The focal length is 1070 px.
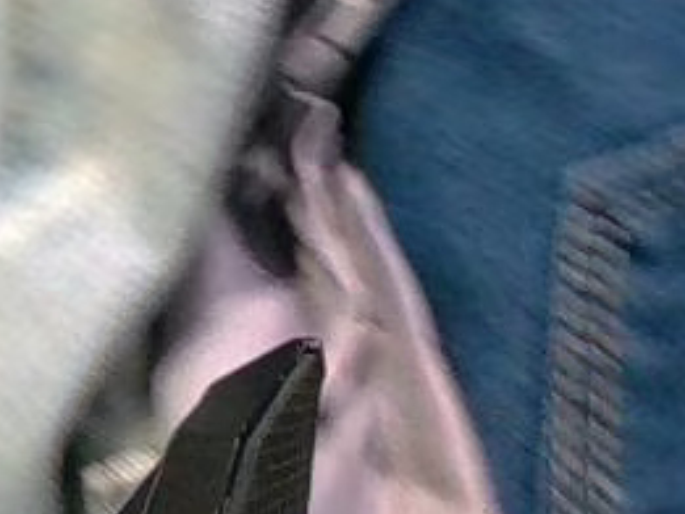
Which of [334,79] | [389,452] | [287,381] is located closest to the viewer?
[287,381]

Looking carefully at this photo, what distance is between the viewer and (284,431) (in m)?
0.102

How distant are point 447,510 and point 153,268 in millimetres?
51

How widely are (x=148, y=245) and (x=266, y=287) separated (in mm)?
19

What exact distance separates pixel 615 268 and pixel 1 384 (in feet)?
0.267

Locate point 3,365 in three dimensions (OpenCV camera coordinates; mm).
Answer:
(-43, 14, 144)

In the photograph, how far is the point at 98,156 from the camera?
144 mm

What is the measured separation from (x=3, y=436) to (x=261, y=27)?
0.205ft

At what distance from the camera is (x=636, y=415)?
13.3cm

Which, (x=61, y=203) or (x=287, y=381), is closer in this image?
(x=287, y=381)

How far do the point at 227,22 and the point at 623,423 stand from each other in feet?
0.239

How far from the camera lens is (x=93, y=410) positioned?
14.7 cm

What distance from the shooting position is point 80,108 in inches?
5.76

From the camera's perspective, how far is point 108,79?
14.4 centimetres

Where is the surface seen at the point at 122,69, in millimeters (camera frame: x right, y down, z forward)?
(-28, -25, 143)

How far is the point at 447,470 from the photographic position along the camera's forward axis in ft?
0.413

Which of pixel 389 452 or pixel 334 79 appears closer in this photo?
pixel 389 452

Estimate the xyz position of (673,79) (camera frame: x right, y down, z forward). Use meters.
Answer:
(0.050, -0.027, 0.155)

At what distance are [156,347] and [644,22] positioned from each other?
8.7 cm

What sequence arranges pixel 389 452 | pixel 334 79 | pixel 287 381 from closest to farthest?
pixel 287 381 < pixel 389 452 < pixel 334 79

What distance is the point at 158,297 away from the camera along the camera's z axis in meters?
0.146

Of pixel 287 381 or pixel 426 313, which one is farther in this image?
pixel 426 313

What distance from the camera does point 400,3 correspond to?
17.3 cm
